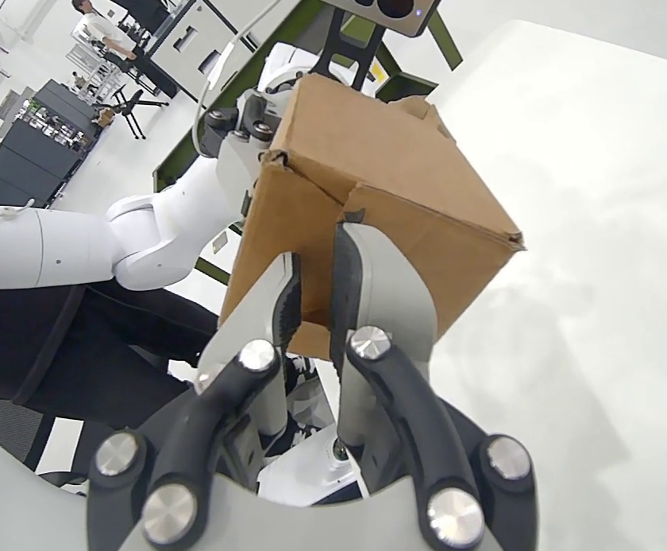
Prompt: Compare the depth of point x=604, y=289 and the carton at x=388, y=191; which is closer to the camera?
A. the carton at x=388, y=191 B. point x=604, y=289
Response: A

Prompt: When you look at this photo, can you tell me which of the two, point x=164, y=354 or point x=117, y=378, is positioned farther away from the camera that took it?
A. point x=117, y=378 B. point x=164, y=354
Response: B

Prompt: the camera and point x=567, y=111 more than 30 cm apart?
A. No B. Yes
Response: B

